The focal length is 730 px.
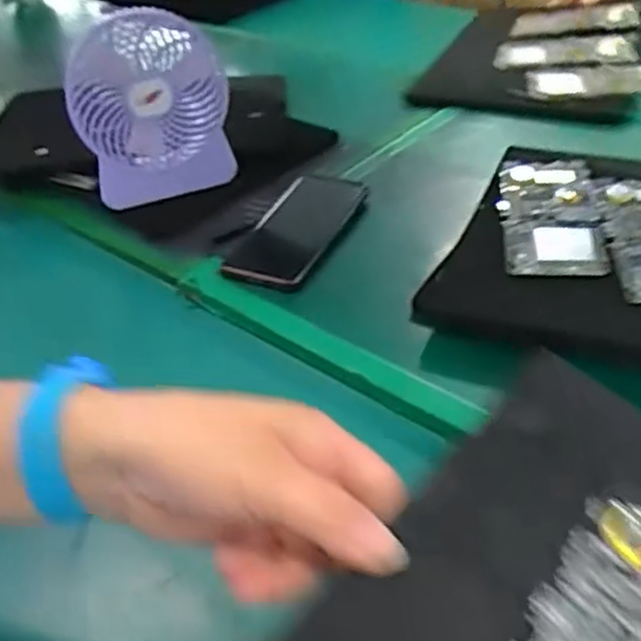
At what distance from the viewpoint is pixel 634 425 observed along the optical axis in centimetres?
34.2

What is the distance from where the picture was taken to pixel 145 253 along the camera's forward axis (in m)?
0.636

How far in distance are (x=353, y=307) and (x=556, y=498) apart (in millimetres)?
396

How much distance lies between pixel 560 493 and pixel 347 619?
0.106m

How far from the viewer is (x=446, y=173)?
0.745 metres

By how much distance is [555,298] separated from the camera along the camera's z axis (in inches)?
20.41

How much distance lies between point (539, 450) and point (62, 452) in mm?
202

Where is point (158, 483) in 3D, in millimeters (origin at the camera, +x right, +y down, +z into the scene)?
(-60, 60, 266)

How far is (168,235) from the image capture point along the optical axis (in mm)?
658

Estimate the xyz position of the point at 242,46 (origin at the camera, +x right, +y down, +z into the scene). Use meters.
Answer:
(-0.110, -0.384, 1.023)

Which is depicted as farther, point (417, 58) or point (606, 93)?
point (417, 58)

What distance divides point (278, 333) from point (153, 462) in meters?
0.300

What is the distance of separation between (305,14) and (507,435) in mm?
878

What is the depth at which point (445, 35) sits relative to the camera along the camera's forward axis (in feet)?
3.358

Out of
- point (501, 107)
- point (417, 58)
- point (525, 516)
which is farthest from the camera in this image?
point (417, 58)

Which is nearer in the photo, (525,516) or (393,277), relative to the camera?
(525,516)

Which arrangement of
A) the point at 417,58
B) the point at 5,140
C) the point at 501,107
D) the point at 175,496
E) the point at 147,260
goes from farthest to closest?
the point at 417,58 → the point at 501,107 → the point at 5,140 → the point at 147,260 → the point at 175,496

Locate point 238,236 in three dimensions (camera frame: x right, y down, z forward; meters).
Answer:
(-0.073, -0.075, 0.649)

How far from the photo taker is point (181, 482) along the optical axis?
0.264 m

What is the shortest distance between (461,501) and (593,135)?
591 mm

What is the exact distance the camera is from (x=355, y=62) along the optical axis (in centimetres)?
102.6

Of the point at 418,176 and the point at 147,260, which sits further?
the point at 418,176

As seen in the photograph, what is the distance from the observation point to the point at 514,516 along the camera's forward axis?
0.297 m
